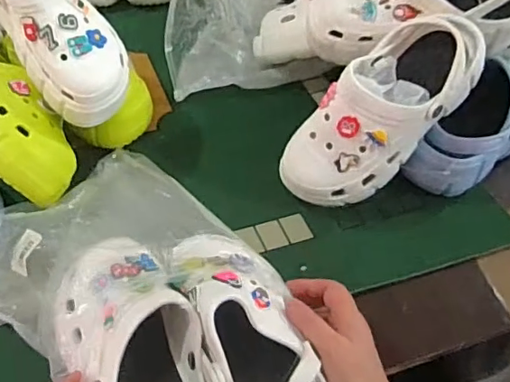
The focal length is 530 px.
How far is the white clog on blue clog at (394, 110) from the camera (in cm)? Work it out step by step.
Edges: (464, 17), (299, 199)
True size: about 27.9 cm
Apparent size = sqrt((464 - 299)^2 + (199 - 17)^2) = 246 px
Depth = focal length * true size / apparent size = 530 * 27.9 / 246 = 60.1 cm
